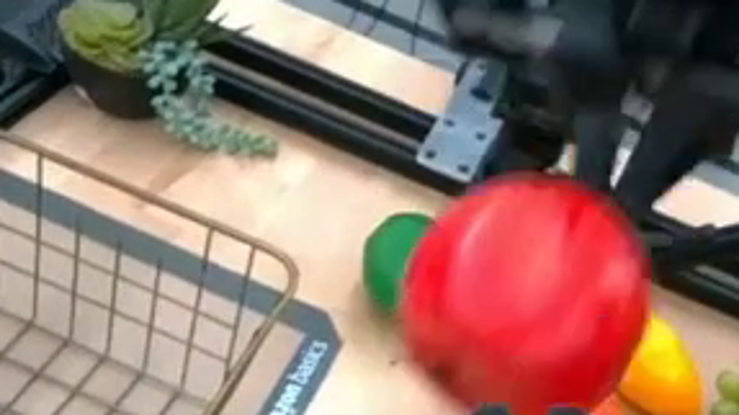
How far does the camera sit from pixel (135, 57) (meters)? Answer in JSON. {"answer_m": 0.647}
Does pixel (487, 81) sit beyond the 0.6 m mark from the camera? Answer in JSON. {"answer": true}
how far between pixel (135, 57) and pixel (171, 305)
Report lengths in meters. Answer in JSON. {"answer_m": 0.197}
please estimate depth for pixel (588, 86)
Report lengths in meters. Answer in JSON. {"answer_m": 0.298}
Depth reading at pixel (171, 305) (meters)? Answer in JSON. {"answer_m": 0.564}
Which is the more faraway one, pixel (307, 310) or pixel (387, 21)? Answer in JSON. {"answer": "pixel (387, 21)"}
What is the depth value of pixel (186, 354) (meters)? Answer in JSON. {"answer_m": 0.512}
